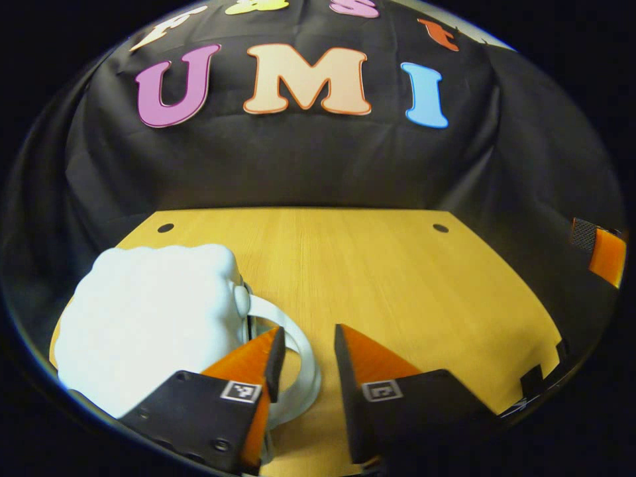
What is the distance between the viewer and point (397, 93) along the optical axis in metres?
0.435

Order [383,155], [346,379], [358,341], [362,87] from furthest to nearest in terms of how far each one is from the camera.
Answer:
[383,155] > [362,87] > [358,341] > [346,379]

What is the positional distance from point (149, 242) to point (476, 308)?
84.3 centimetres

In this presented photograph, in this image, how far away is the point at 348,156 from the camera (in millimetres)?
561

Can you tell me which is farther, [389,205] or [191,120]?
[389,205]

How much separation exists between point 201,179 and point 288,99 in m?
0.368

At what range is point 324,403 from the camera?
0.191m

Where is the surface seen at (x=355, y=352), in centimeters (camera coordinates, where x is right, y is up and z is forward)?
(2.2, -7.2, 10.1)

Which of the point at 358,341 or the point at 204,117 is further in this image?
the point at 204,117

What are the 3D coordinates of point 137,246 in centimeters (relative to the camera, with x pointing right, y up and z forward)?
(-51.3, -2.3, 44.2)

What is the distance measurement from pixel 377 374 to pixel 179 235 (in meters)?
0.599

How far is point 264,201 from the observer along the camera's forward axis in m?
0.634

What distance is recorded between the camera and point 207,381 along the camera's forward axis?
0.060 m

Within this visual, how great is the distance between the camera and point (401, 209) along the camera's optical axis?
0.702 m

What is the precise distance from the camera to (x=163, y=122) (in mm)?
396

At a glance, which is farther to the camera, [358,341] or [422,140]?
[422,140]

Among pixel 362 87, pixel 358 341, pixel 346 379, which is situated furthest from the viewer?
pixel 362 87

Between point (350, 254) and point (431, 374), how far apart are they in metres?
0.413

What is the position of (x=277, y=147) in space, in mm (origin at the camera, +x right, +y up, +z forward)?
(-107, 283, 523)

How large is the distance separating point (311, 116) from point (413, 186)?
1.340 feet

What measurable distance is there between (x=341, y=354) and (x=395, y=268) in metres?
0.370

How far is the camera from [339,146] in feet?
1.770

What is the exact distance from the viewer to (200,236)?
1.653 feet
